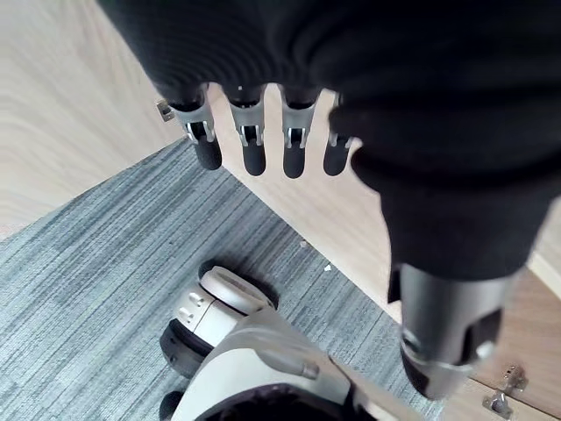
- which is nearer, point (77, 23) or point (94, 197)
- For point (77, 23) versus point (94, 197), closer to the camera is point (77, 23).
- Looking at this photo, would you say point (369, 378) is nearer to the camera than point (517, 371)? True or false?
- False
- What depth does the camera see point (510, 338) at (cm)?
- In camera coordinates, point (510, 338) has a depth of 55.5 cm.
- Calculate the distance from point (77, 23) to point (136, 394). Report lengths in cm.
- The actual distance between point (77, 23) and point (136, 394) is close to 61.0 cm.
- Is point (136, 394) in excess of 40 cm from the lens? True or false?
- True
